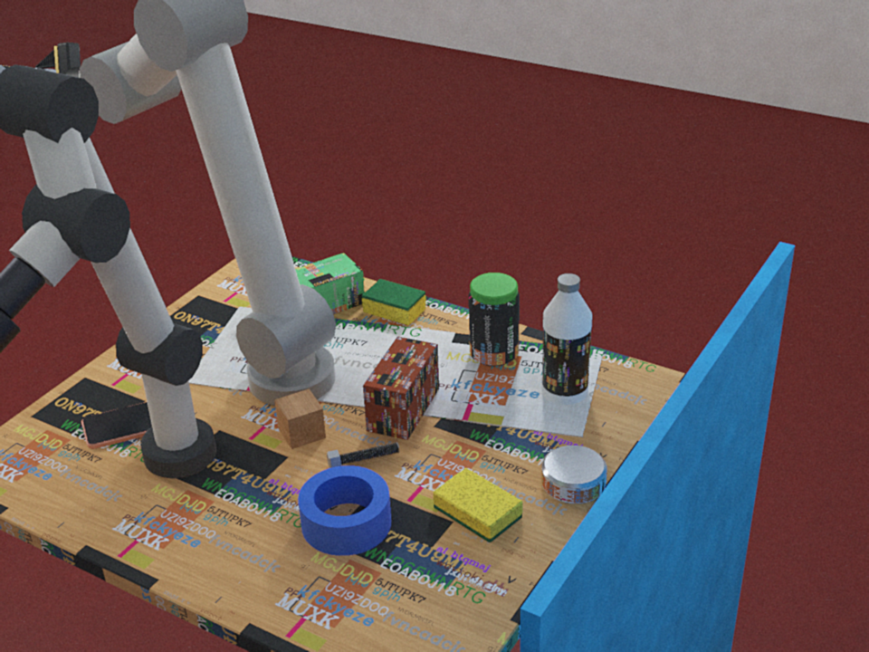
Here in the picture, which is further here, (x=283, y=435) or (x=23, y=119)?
(x=283, y=435)

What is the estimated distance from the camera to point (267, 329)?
1674 millimetres

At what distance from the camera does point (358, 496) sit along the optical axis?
5.119ft

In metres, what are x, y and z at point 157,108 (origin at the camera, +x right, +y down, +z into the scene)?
(-1.082, -0.849, 4.667)

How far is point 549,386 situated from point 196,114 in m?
0.618

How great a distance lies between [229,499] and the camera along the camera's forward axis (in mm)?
1585

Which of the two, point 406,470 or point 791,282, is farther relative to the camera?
point 791,282

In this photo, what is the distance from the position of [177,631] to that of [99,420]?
0.878 m

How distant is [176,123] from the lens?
4.540m

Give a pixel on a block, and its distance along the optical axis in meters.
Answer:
[300, 418], 1.646 meters

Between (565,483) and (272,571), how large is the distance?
0.386 metres

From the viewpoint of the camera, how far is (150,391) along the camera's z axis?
1.567 m

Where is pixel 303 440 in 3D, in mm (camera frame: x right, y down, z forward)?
(-182, 160, 1668)

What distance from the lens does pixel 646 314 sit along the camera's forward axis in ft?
11.017

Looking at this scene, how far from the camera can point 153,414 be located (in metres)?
1.592

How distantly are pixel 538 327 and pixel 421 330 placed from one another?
1.459 m

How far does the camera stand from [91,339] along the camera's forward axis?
3346mm

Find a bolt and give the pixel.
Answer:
(360, 455)

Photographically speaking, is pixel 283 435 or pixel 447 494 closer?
pixel 447 494
